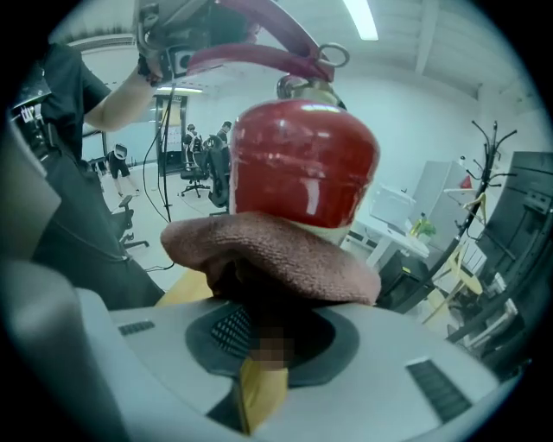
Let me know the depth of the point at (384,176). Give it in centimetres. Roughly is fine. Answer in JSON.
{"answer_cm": 152}

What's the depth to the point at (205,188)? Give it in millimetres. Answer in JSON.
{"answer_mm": 2874}

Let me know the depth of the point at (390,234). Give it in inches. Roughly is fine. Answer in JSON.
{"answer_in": 29}

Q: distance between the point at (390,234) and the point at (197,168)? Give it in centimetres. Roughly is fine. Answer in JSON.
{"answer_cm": 321}

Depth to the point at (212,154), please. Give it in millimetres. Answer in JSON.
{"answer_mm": 1270}

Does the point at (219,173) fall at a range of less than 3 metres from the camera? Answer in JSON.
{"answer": true}

